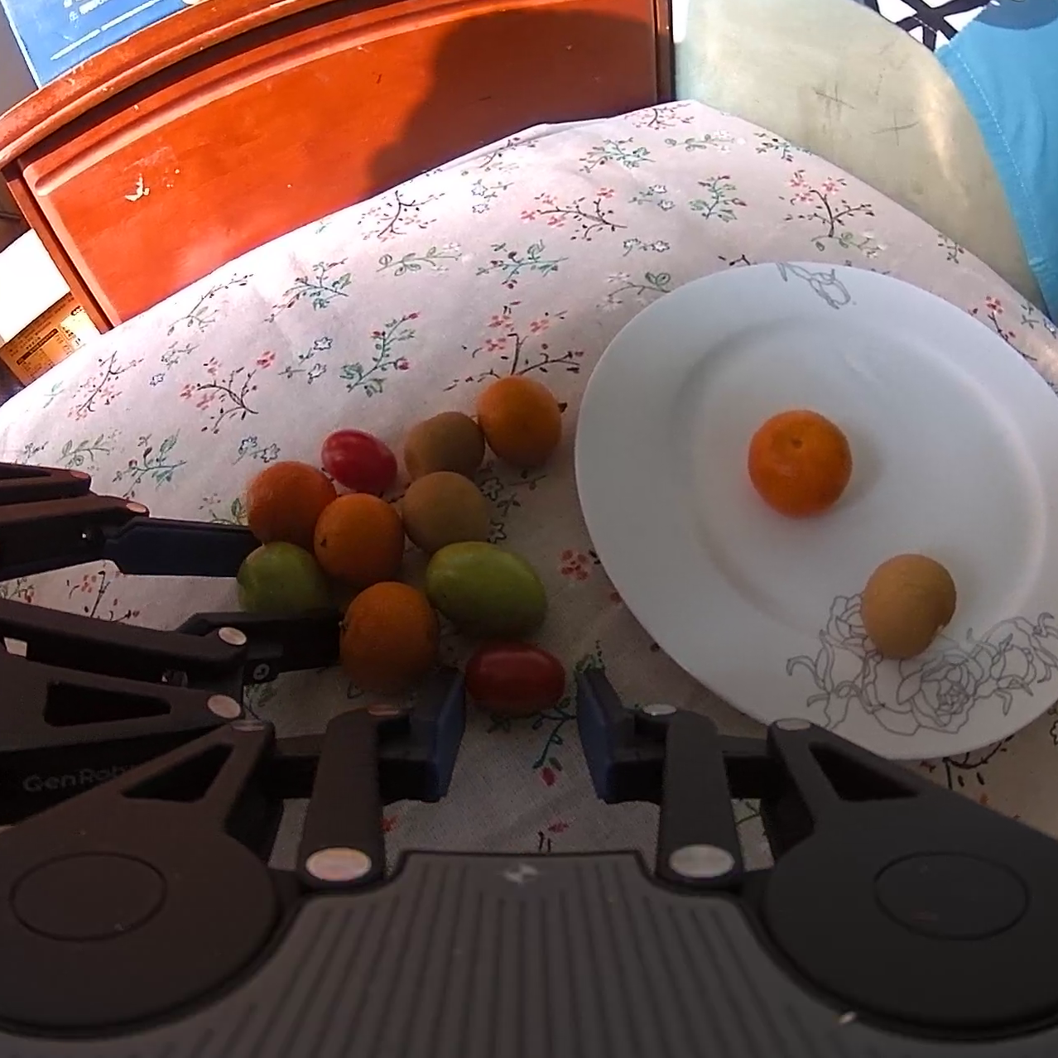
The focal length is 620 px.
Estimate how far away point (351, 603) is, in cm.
16.9
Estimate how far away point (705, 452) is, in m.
0.198
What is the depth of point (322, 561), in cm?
18.1
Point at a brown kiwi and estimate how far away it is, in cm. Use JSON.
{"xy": [442, 443], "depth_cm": 19.8}
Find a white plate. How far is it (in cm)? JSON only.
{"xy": [975, 473], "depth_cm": 17.5}
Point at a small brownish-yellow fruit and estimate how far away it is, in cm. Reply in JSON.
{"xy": [906, 603], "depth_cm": 13.9}
